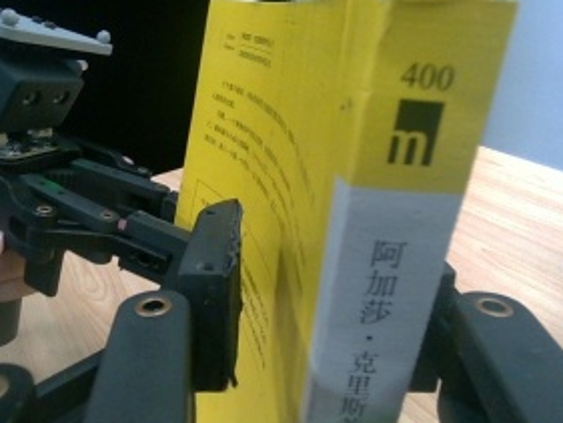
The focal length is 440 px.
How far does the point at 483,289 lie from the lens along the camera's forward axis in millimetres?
341

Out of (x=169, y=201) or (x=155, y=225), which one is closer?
(x=155, y=225)

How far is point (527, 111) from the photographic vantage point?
180.9 centimetres

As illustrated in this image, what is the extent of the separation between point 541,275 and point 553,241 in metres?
0.059

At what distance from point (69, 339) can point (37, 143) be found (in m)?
0.163

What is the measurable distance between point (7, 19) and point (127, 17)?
949 mm

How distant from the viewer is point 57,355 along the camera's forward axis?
0.286 metres

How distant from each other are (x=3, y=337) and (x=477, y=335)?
0.777 ft

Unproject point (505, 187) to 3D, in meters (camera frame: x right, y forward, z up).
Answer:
(0.243, 0.485, 0.026)

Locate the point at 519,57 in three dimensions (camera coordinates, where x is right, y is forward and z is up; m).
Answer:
(0.948, 1.773, 0.616)

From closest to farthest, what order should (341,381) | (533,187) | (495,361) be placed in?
(495,361)
(341,381)
(533,187)

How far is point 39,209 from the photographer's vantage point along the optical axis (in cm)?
15.7

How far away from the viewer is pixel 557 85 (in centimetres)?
168.9

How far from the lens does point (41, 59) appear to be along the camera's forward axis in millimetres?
195

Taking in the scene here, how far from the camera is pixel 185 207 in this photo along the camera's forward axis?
193mm

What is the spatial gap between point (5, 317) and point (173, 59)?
1.028 meters

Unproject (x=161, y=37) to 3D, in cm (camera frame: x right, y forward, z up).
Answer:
(-30.5, 108.2, 44.1)

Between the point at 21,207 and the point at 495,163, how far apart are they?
527 mm

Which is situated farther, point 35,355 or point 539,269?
point 539,269

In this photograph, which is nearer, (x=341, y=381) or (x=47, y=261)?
(x=341, y=381)

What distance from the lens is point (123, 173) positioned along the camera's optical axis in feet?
0.709

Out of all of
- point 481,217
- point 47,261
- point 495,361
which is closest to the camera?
point 495,361

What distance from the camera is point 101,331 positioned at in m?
0.305
